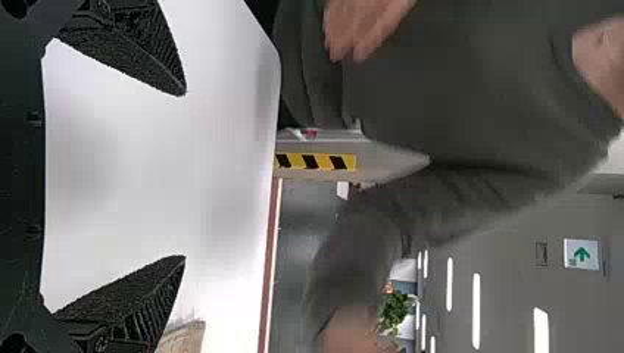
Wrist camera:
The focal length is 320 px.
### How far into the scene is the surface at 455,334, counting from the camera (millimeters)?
Approximately 7222 millimeters.

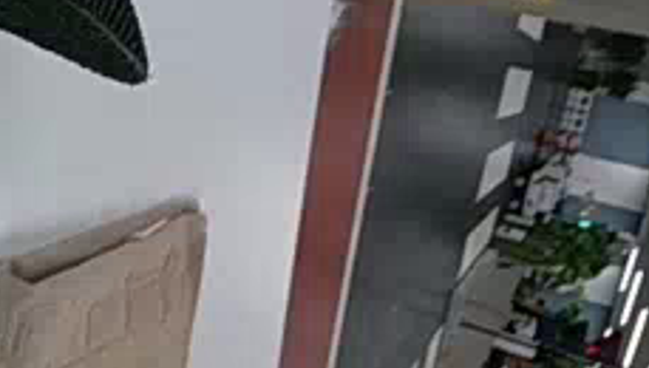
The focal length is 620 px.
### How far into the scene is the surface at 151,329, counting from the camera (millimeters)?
Approximately 409 millimeters.

